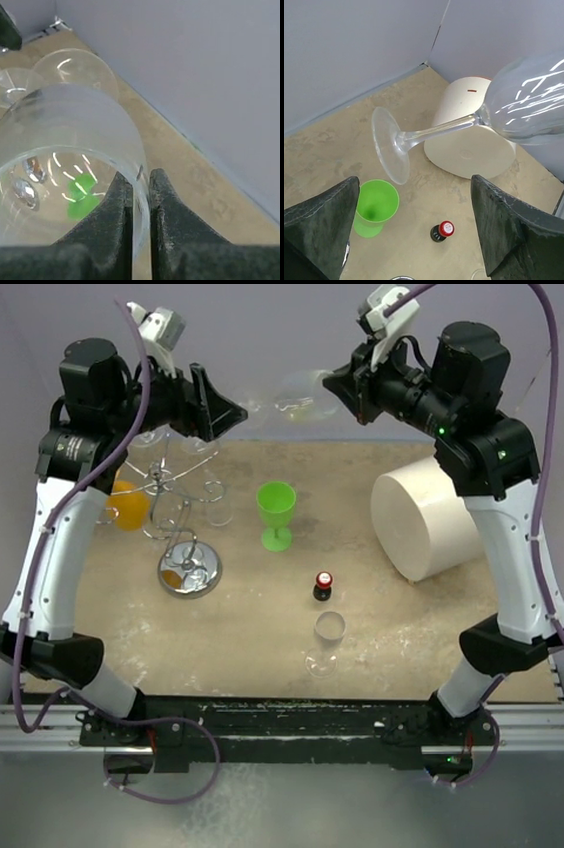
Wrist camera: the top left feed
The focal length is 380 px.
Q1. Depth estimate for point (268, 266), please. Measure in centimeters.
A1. In this image, the depth of point (268, 266) is roughly 3.3 cm.

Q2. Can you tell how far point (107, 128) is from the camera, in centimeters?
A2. Point (107, 128) has a depth from the camera of 14.8 cm.

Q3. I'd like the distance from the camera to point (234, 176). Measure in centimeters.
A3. Seen from the camera, point (234, 176) lies at a depth of 77.3 cm.

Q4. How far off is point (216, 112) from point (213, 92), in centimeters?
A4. In the real scene, point (213, 92) and point (216, 112) are separated by 4.3 cm, point to point.

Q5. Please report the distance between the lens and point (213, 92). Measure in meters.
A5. Point (213, 92) is at a depth of 0.709 m.

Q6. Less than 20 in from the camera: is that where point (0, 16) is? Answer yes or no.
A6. Yes.

